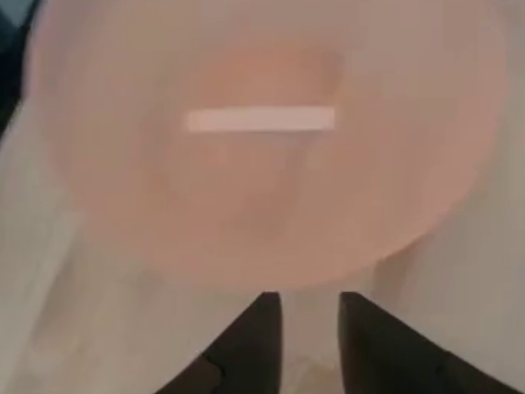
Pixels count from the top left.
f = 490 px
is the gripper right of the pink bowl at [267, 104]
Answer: yes
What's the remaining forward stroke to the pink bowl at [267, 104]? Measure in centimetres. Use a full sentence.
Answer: The approach-axis offset between the TCP and the pink bowl at [267, 104] is 15.1 centimeters.
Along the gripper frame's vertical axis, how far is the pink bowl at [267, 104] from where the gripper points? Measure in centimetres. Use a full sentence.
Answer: The gripper's vertical error to the pink bowl at [267, 104], expressed in its own frame, is 2.8 centimeters up.
